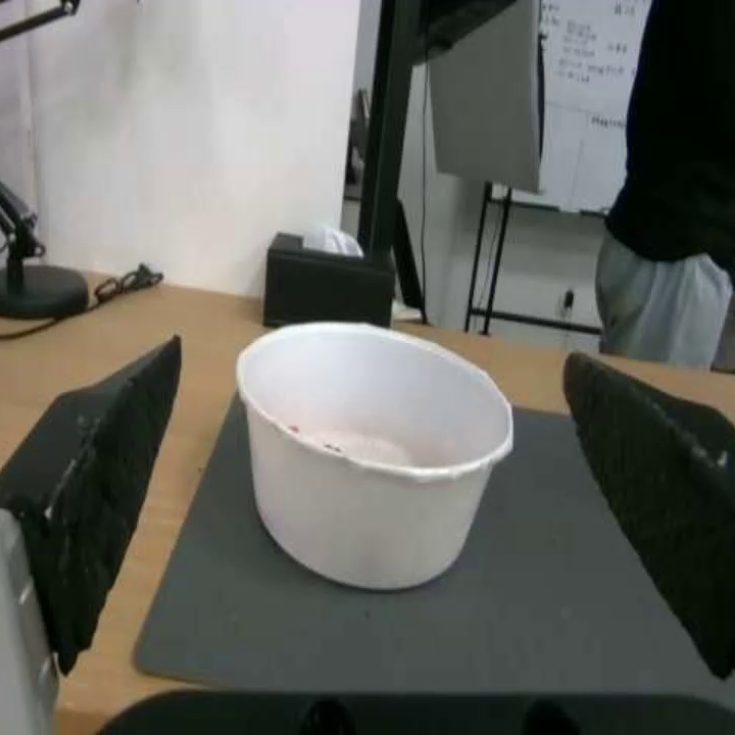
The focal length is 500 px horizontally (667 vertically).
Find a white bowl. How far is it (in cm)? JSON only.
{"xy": [379, 432], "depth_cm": 51.1}
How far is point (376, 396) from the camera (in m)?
0.508
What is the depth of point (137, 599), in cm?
33.5
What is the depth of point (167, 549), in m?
0.373
